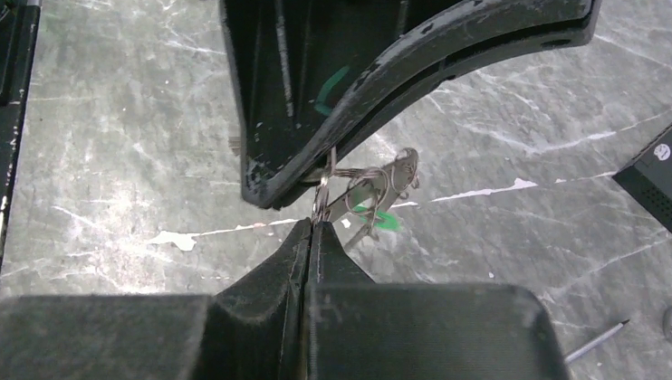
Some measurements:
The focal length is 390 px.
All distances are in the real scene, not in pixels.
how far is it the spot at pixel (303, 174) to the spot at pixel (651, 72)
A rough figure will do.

About 0.47 metres

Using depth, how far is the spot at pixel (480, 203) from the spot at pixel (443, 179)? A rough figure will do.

About 0.04 metres

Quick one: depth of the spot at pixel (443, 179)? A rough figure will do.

About 0.34 metres

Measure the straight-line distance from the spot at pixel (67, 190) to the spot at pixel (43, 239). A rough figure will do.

About 0.04 metres

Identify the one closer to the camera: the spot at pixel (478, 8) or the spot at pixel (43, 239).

The spot at pixel (478, 8)

